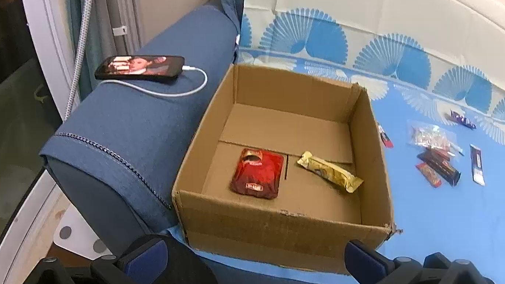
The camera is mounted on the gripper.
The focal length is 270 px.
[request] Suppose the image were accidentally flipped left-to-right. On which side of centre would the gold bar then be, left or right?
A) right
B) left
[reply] B)
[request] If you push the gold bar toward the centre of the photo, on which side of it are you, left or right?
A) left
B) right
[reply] B)
